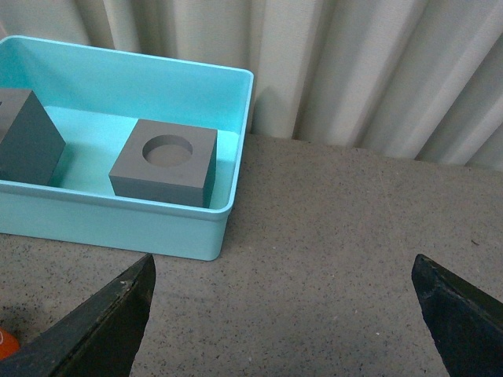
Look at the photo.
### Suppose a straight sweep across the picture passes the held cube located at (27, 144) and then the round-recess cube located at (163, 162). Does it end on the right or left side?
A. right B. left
A.

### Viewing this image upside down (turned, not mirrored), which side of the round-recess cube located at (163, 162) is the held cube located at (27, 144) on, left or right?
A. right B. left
A.

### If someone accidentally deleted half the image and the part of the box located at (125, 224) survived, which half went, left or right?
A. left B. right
B.

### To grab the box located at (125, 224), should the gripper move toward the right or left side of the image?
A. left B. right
A.

